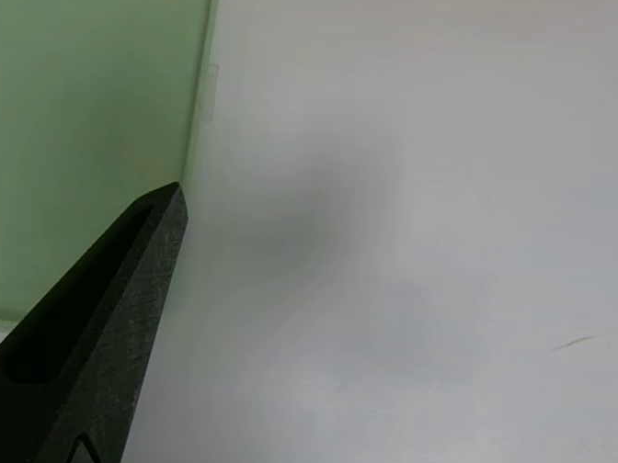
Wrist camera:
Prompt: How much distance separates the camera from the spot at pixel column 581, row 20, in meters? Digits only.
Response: 0.322

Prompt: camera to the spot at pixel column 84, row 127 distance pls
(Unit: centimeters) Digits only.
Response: 29.6

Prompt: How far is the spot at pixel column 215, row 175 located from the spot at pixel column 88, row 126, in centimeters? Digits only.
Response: 6.5

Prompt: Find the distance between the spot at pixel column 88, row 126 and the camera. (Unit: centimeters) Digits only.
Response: 29.6

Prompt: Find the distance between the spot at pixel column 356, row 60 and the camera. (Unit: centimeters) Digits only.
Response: 31.1

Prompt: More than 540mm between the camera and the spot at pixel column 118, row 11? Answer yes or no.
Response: No.

